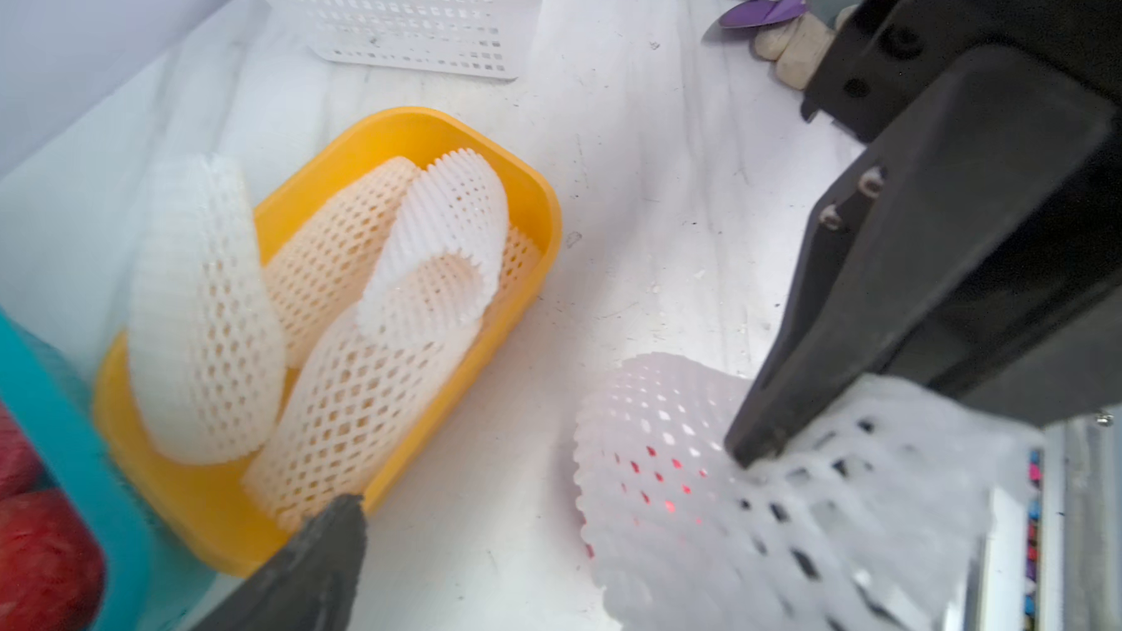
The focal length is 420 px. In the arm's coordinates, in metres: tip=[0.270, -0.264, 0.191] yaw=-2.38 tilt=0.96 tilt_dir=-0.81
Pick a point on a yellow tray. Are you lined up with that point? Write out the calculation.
Yellow tray: pixel (549, 217)
Where the gripper would land, going straight down: (555, 519)
Error right in the image ≈ -0.004 m
Error up in the image ≈ 0.153 m
Image right, in the arm's axes = (cos(yaw), sin(yaw)) = (cos(-2.38), sin(-2.38)) = (-0.724, -0.690)
Image up, in the arm's axes = (-sin(yaw), cos(yaw)) = (0.690, -0.724)
Move = error right * image right + error up * image up = -0.004 * (-0.724, -0.690) + 0.153 * (0.690, -0.724) = (0.108, -0.108) m
New position = tip + move = (0.270, -0.264) + (0.108, -0.108) = (0.378, -0.372) m
Distance to move = sqrt(0.108^2 + (-0.108)^2) = 0.153 m
Lined up (within 0.02 m)? 0.153 >= 0.02, so no
